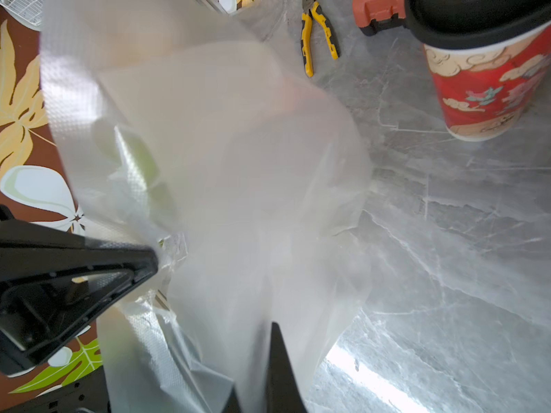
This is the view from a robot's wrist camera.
Along the camera's viewing axis, the point at (515, 399) is 21.5 cm out.
The point at (467, 259) appears at a camera distance of 25.0 cm.
In camera coordinates, the point at (532, 264) has a depth of 22.4 cm.
The range from the camera to the point at (451, 335) is 24.6 cm.
Checking the point at (451, 84) against the point at (371, 38), the farther from the camera turns out to be the point at (371, 38).
